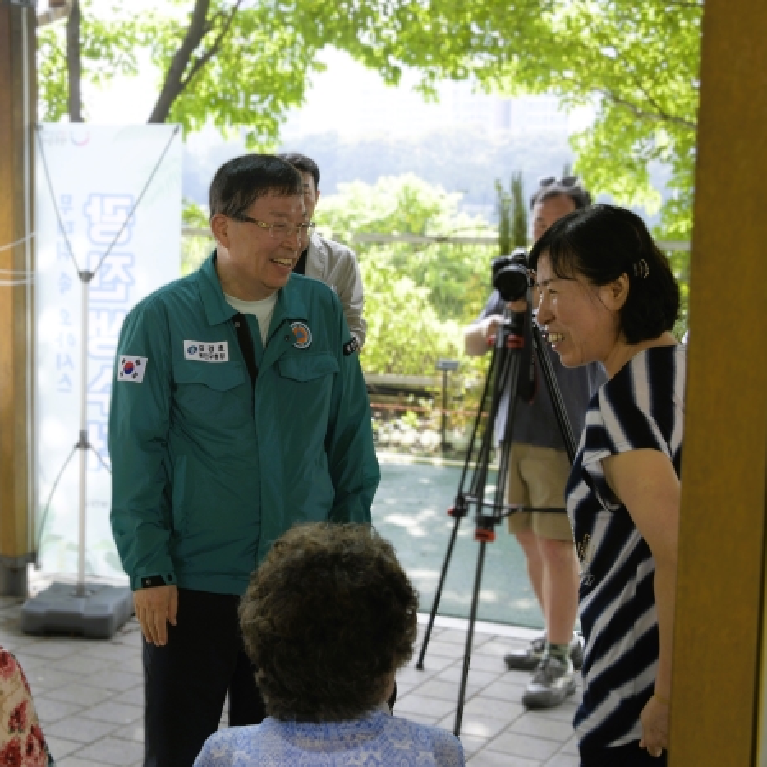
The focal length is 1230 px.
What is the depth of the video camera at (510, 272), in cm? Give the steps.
Edges: (514, 250), (513, 301)
True size ≈ 15.6 cm
Size in pixels = sqrt((514 - 513)^2 + (301 - 250)^2) = 51 px
Distance from the camera = focal length * true size / size in pixels = 1230 * 15.6 / 51 = 376.2 cm
